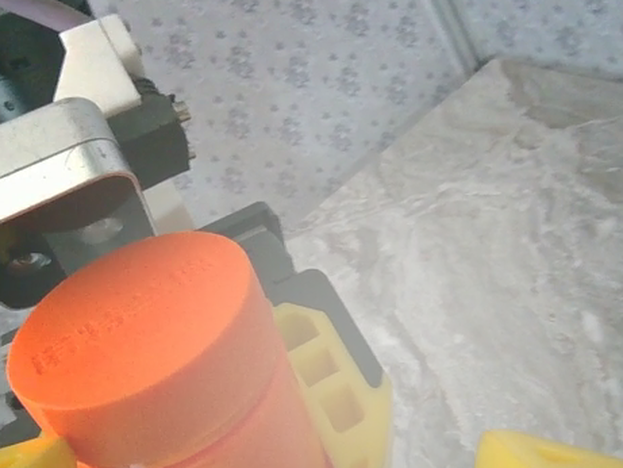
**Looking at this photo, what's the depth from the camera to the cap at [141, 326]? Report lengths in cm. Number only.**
8.8

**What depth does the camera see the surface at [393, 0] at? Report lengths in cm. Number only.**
80.7

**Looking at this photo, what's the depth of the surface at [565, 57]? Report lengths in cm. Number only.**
71.0

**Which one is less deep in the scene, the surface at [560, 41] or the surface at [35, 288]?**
surface at [35, 288]

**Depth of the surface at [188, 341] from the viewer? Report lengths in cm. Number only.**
8.3

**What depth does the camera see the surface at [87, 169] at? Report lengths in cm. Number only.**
10.3

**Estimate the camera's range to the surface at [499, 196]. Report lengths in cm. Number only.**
61.8

